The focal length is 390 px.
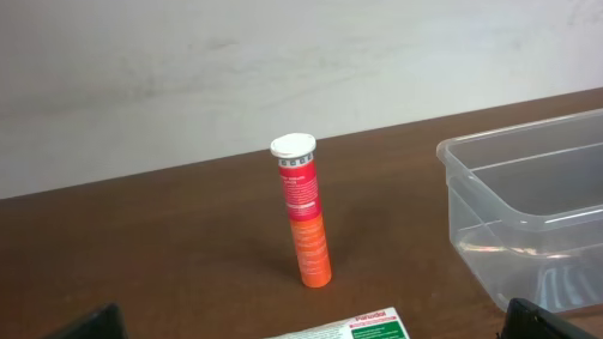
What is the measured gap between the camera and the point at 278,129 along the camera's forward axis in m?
0.632

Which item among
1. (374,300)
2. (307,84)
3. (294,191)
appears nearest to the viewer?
(294,191)

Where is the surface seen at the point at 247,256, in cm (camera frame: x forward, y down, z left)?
(40.0, 9.0, 5.5)

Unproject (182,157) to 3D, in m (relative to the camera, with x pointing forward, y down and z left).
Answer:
(0.636, -0.019, 0.191)

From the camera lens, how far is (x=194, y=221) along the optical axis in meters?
0.480

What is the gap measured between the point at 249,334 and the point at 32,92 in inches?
19.59

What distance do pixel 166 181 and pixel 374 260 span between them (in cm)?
36.5

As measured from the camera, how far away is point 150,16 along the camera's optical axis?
548 millimetres

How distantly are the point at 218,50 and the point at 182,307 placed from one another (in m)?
0.370

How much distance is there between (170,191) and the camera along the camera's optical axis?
564 mm

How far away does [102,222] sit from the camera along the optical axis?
0.515 meters

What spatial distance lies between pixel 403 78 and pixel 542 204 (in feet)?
1.019

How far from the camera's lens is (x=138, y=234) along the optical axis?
18.75 inches

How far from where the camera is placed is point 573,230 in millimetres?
228

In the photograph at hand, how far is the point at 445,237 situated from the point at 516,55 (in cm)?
40.3

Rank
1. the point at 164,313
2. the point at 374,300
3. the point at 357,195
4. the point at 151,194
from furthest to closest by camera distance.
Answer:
the point at 151,194 → the point at 357,195 → the point at 164,313 → the point at 374,300

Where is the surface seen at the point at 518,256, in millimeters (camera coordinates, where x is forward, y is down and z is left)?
(249, 58, -144)

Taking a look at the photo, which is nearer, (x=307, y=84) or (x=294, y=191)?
(x=294, y=191)

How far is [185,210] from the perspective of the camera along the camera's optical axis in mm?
508

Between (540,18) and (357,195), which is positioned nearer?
(357,195)

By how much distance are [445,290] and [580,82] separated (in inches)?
21.50

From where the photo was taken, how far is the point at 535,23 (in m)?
0.598

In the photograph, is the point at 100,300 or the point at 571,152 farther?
the point at 100,300
